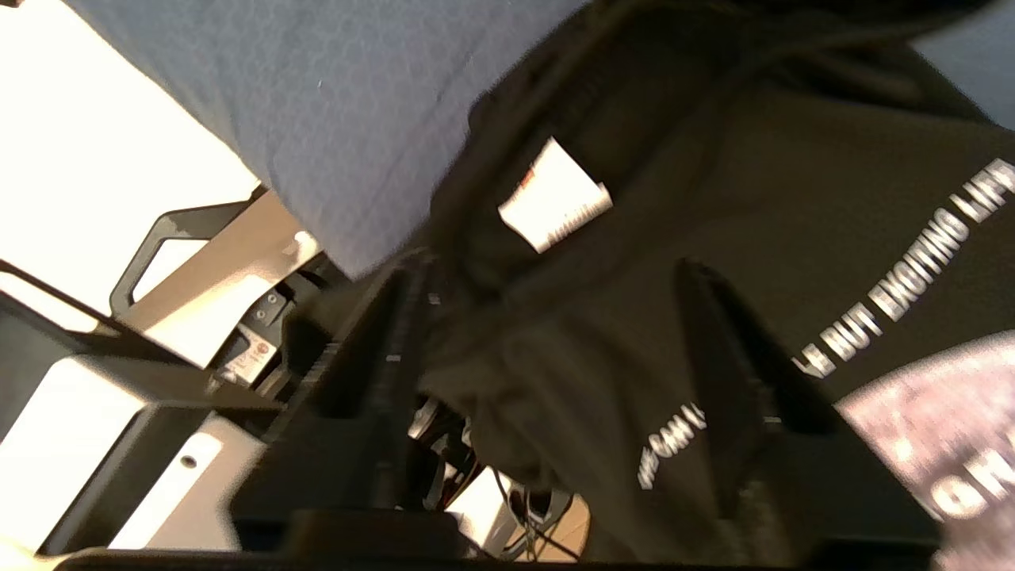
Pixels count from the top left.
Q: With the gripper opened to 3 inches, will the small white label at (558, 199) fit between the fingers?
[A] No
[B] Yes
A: [B]
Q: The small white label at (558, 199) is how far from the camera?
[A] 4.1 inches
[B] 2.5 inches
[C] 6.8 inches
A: [C]
